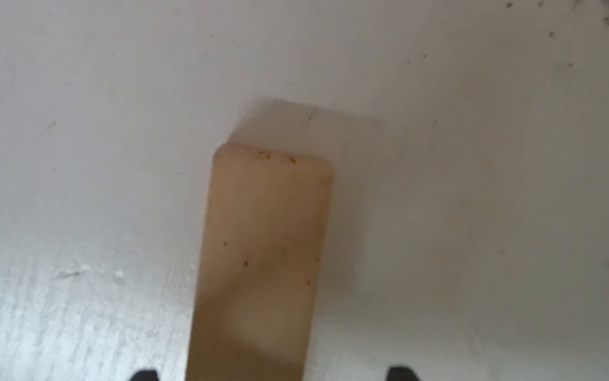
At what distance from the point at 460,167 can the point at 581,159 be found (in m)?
0.03

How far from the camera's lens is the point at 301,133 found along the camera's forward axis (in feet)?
0.39

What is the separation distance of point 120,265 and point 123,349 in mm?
20

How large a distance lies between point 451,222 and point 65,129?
0.10 meters

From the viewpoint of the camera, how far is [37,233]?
119 mm

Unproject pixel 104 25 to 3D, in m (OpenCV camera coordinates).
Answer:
(-0.047, -0.036, 0.109)

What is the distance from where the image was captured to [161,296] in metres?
0.12

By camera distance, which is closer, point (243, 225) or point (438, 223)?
point (243, 225)

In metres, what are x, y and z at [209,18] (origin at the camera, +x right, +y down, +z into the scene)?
(-0.022, -0.038, 0.111)

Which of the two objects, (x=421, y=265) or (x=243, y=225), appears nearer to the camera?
(x=243, y=225)

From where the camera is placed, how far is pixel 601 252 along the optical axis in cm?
13.2

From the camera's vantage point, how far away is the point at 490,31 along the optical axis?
4.62 inches

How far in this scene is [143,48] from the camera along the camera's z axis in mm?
111

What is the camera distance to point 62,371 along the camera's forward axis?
127mm

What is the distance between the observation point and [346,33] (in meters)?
0.12

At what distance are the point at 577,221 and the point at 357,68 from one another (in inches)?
2.55
